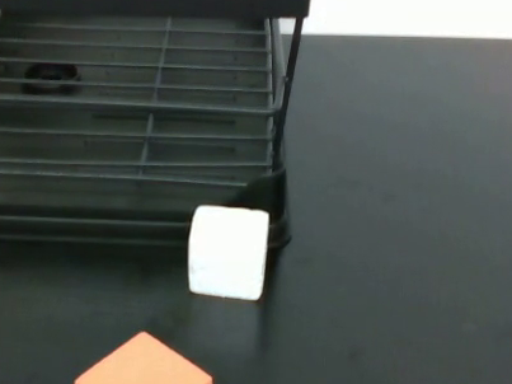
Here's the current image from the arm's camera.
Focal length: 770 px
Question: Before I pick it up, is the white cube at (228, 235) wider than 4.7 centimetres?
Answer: No

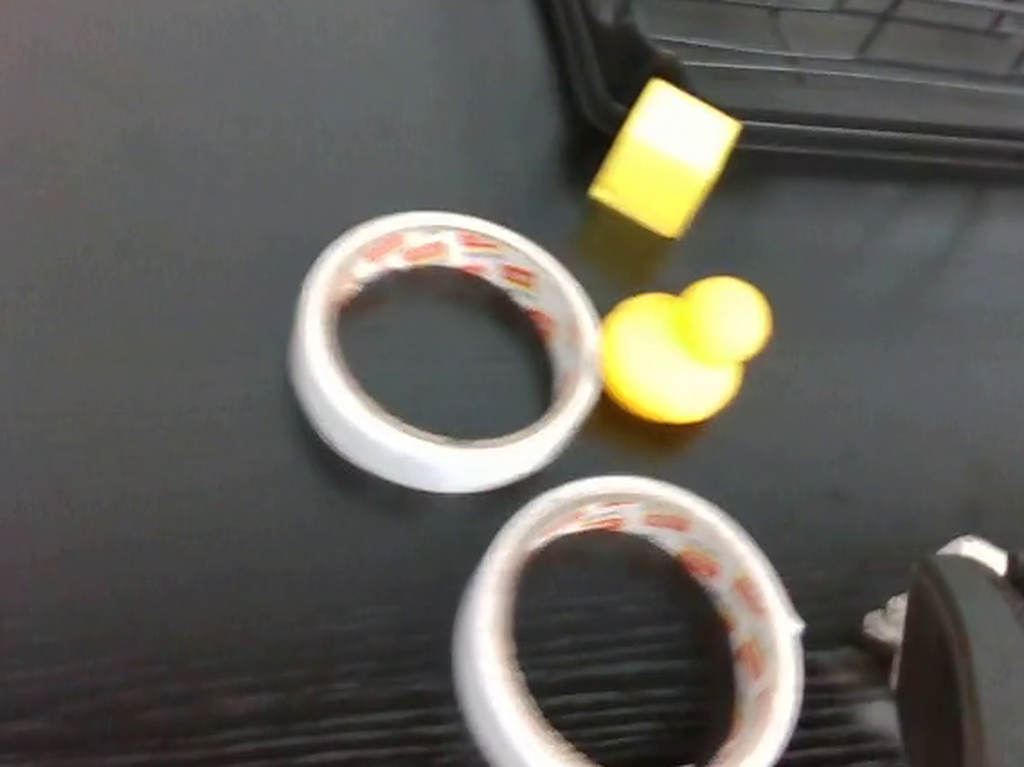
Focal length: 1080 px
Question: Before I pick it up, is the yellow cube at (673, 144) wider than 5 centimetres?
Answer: No

